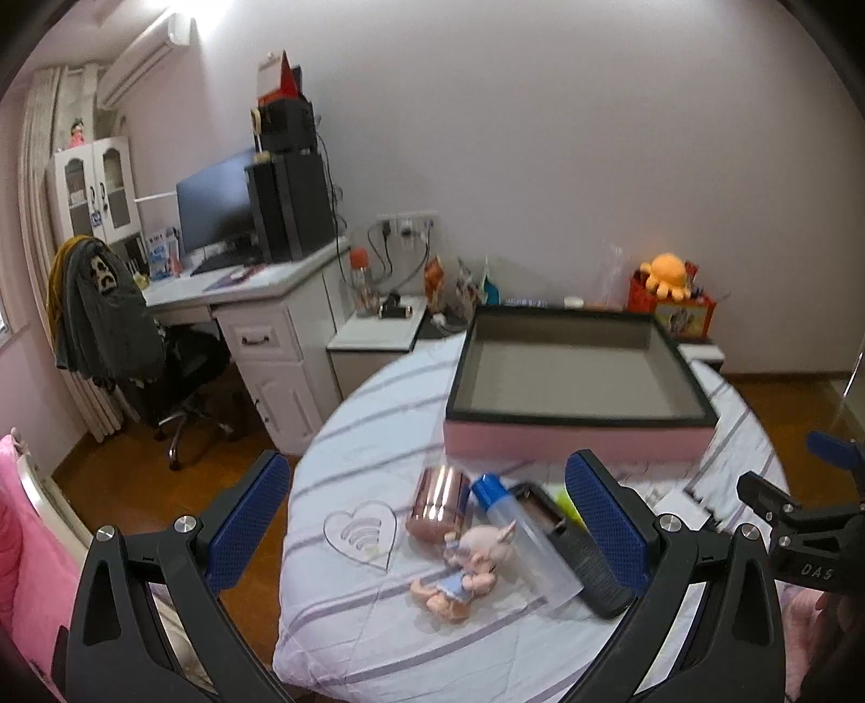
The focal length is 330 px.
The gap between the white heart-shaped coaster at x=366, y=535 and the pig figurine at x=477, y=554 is 3.8 centimetres.
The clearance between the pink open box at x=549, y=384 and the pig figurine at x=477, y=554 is 9.6 centimetres.
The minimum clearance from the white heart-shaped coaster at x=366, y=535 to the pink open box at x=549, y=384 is 7.9 centimetres.
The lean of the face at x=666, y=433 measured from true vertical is 5°.
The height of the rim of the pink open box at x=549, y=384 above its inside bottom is 5.1 centimetres.
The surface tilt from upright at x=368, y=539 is 90°.
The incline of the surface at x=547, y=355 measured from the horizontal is 1°.
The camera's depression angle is 32°.
